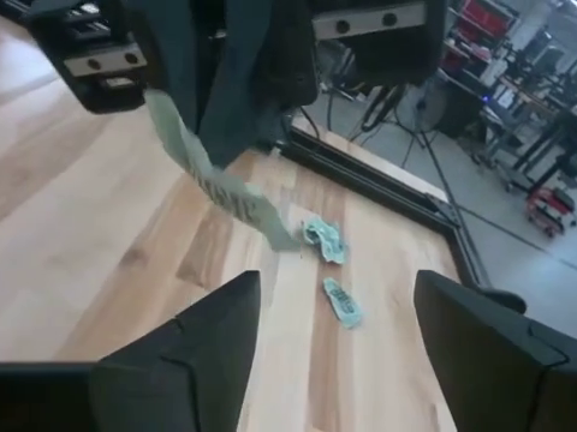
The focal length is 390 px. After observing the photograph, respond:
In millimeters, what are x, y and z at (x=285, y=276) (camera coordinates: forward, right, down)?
(386, -3, 60)

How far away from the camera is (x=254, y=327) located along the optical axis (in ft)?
0.321

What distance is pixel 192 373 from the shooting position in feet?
0.196

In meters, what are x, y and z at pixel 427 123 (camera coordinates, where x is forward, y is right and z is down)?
(4.000, 1.443, -0.967)

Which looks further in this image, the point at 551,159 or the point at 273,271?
the point at 551,159

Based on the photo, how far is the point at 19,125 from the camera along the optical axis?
1.225 ft

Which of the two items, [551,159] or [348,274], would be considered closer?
[348,274]

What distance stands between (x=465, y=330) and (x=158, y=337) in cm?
5.9

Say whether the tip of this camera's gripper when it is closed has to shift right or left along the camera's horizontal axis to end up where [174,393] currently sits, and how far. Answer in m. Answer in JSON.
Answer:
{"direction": "left", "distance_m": 0.030}

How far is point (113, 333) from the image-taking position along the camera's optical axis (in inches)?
10.62

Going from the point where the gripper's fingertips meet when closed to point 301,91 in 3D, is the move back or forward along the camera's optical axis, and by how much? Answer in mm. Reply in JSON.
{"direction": "forward", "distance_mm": 70}

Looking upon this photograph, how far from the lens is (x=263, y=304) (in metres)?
0.348

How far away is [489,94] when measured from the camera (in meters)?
4.020

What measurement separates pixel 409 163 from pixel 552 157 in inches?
77.86

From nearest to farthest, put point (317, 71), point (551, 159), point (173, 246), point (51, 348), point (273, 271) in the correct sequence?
point (317, 71) → point (51, 348) → point (173, 246) → point (273, 271) → point (551, 159)

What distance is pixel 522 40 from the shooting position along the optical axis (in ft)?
12.707

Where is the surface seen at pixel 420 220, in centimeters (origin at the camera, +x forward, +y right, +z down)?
(60.9, 20.8, 0.7)

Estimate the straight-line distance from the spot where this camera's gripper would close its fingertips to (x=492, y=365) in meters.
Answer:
0.047

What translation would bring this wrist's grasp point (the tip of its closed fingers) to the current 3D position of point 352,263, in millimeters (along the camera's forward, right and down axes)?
(346, 61, 37)

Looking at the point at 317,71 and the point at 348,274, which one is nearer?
the point at 317,71

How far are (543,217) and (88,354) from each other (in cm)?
430.6

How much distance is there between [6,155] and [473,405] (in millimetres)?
394

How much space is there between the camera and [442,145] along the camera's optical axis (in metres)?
4.127

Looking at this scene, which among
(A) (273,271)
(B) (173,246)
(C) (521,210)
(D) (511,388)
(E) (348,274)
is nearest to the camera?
(D) (511,388)

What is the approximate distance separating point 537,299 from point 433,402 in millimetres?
2750

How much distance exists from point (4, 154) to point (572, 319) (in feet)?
10.555

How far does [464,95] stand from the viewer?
12.581 feet
